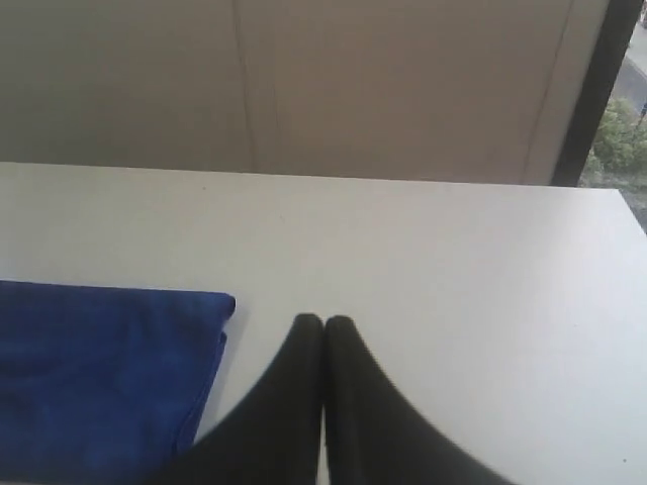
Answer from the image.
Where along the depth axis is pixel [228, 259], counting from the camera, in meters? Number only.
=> 0.530
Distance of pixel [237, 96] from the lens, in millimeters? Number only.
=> 725
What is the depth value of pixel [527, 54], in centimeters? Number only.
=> 69.4
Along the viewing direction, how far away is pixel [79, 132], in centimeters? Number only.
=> 76.0
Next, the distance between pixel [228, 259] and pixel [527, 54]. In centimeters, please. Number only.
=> 49.7
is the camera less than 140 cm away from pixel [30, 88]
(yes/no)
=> Yes.
